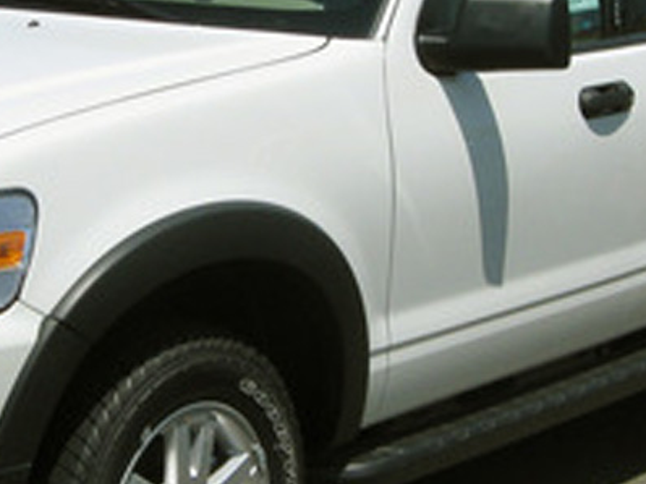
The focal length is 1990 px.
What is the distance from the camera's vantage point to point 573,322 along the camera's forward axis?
504 cm

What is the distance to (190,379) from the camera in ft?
12.8

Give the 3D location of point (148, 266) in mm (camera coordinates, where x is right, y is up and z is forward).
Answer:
(-329, -46, 3732)

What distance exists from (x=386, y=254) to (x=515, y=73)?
0.65 m

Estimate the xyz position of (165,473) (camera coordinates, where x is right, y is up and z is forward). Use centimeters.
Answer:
(-31, -46, 395)

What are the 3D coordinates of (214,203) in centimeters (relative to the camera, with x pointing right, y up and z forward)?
(-21, 8, 392)

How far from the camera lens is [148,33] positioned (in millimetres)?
4416

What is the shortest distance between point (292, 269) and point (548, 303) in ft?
3.30

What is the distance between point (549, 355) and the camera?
5.02 meters

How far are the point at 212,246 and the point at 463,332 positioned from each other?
3.20 feet

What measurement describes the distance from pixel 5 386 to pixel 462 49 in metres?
1.43

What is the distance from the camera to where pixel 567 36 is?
14.5 feet

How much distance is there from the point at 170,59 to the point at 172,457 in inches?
33.0

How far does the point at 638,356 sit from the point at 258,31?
5.10ft

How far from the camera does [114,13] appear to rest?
4.62 m

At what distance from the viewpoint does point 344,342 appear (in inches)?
168

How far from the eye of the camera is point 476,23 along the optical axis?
437 cm

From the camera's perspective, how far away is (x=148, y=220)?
3780 millimetres
